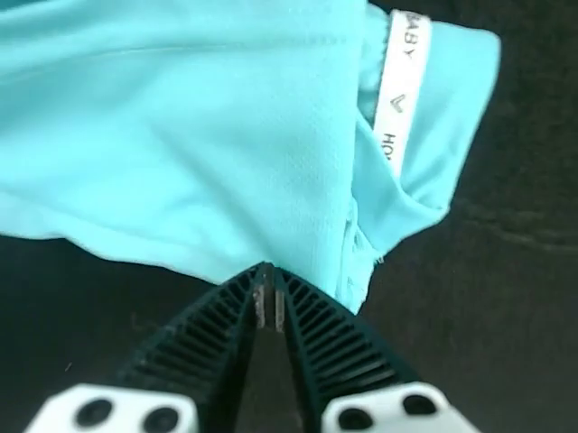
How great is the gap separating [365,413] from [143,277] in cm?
12.0

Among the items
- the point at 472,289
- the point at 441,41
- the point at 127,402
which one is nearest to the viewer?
the point at 127,402

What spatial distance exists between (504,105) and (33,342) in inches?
8.55

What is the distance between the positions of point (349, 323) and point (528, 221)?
98 millimetres

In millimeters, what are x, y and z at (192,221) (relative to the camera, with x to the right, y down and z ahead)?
(-31, 4, 139)

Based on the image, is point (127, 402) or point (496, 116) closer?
point (127, 402)

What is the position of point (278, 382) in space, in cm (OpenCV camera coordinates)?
(-0.3, 7.9, 19.0)

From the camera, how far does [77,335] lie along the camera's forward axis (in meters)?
0.184

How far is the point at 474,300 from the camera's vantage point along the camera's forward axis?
17.0cm

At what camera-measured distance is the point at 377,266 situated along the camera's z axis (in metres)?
0.164

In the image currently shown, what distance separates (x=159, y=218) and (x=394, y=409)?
9.6 cm

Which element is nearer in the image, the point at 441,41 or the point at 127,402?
the point at 127,402

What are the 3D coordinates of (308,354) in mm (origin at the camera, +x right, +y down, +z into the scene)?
(5, 32, 92)

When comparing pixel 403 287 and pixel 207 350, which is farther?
pixel 403 287

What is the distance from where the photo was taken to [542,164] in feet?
0.483

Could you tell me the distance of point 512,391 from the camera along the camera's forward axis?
0.622ft

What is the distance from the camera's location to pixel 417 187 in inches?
5.12

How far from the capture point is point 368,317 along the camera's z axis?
17.4 centimetres

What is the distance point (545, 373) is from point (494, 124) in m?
0.121

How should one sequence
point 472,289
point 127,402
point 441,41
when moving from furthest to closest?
point 472,289
point 441,41
point 127,402

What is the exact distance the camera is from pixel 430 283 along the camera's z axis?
16.7cm

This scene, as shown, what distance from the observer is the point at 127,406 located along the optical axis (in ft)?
0.239

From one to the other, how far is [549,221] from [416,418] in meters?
0.117
